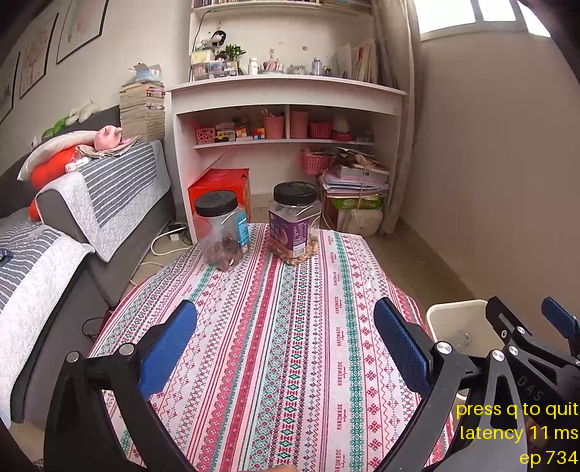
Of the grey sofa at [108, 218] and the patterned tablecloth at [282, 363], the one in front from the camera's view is the patterned tablecloth.
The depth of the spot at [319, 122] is 104.5 cm.
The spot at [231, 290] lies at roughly 43.9 cm from the camera.
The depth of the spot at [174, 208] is 124.8 cm.
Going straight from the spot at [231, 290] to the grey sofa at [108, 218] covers 57.8 cm.
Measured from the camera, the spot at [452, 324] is 39.2 cm away.
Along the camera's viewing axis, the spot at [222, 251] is 48.1 cm out.
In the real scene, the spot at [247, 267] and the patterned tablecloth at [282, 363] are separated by 24.2 cm, point to point.
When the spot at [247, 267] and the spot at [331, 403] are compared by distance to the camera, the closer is the spot at [331, 403].
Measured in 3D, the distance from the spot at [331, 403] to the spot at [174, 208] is 131.8 cm.
